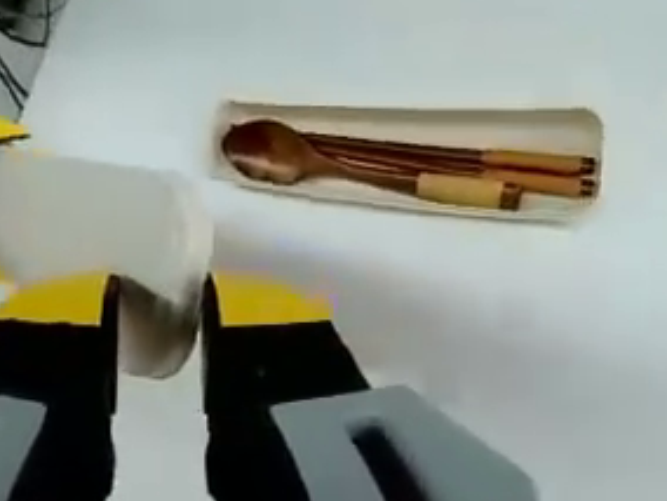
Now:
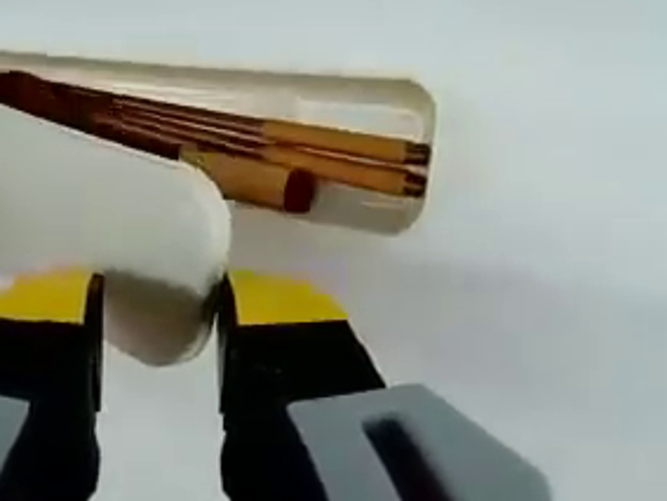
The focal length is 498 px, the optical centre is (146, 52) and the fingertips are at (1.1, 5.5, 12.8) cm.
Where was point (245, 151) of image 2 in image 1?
[469, 173]
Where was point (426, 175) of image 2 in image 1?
[595, 180]
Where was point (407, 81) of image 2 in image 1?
[580, 110]
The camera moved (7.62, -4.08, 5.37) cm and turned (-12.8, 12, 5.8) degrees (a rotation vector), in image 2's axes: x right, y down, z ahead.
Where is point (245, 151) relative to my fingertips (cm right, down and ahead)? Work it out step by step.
Match in image 1: (469, 173)
Lens distortion: too large to triangulate
Depth ≈ 18.2 cm
Right of the camera = (x - centre x) × depth / focal length = (245 - 146) × 18.2 / 498 = 3.6 cm
Down from the camera = (y - centre y) × depth / focal length = (151 - 52) × 18.2 / 498 = 3.6 cm
From the fingertips = (right, down, depth) - fingertips = (3.6, 3.6, 18.2) - (1.1, 5.5, 12.8) = (2.5, -1.9, 5.4) cm
Is that point where the fingertips would close? no
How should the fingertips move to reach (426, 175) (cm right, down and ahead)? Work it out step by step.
Match in image 1: (595, 180)
Lens distortion: too large to triangulate
Depth ≈ 14.4 cm
Right of the camera ≈ 9.3 cm
Down from the camera ≈ 4.1 cm
From the fingertips = (right, down, depth) - fingertips = (9.3, 4.1, 14.4) - (1.1, 5.5, 12.8) = (8.2, -1.4, 1.6) cm
Is that point where the fingertips would close? no
